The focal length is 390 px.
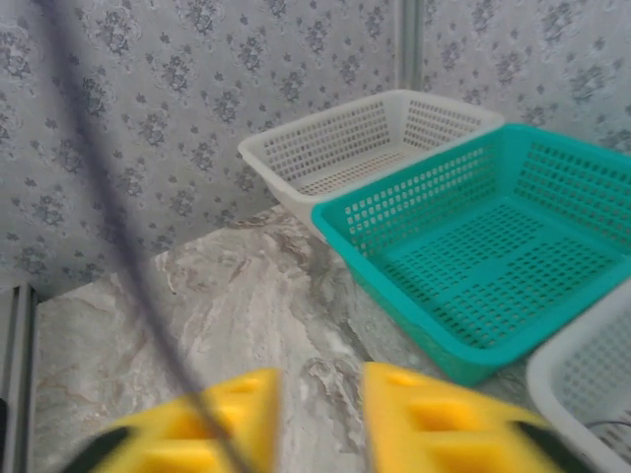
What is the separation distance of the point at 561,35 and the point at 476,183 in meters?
0.207

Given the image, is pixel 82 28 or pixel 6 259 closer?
pixel 82 28

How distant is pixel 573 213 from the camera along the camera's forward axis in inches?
19.62

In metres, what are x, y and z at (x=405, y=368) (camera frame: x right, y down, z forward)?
(0.089, 0.132, 0.386)

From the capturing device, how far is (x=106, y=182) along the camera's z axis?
0.563 meters

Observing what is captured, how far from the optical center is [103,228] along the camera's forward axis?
0.593 meters

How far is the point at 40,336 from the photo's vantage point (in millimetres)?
484

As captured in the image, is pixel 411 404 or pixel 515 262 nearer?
pixel 411 404

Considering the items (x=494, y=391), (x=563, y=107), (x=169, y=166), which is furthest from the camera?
(x=169, y=166)

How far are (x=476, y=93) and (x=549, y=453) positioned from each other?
2.215 feet

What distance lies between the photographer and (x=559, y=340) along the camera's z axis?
0.271 meters

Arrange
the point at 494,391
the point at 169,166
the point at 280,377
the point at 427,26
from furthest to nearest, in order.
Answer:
the point at 427,26 → the point at 169,166 → the point at 280,377 → the point at 494,391

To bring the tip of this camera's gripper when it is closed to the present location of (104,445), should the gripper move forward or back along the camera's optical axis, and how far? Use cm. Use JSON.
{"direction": "back", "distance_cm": 3.4}

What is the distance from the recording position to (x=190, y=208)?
0.651 meters

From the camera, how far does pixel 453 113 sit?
0.634 m

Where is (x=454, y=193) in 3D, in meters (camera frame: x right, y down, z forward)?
(0.191, -0.060, 0.535)

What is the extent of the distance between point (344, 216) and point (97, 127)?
36.1cm

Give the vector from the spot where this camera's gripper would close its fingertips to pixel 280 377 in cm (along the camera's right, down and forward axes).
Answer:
(-4.0, 11.5, 31.5)

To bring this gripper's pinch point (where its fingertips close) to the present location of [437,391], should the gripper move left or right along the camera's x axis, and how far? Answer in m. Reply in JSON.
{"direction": "right", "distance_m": 0.022}

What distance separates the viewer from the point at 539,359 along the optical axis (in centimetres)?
26.2

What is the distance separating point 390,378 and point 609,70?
548 mm

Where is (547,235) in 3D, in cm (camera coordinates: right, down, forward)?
(30.4, -0.3, 50.3)

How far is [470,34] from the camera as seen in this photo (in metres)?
0.594

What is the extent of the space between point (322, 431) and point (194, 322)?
0.210 metres

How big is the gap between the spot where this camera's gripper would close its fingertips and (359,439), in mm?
286

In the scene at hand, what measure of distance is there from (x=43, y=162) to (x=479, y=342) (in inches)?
22.97

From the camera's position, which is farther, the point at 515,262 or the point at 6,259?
the point at 6,259
